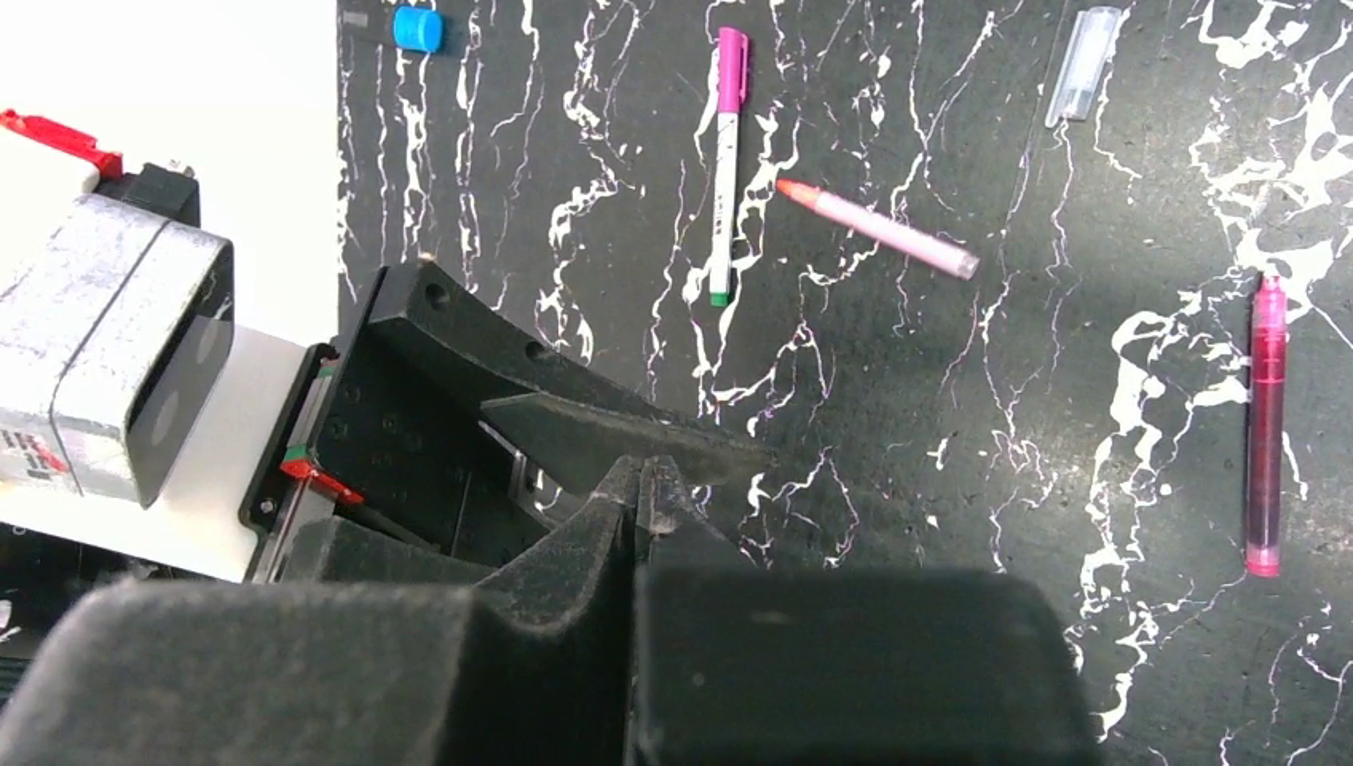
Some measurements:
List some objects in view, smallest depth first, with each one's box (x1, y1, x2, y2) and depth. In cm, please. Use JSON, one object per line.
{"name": "pink pen", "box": [1245, 267, 1288, 578], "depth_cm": 25.4}
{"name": "pink pen", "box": [777, 179, 980, 279], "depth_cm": 31.8}
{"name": "pink pen", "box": [707, 27, 748, 306], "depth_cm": 34.9}

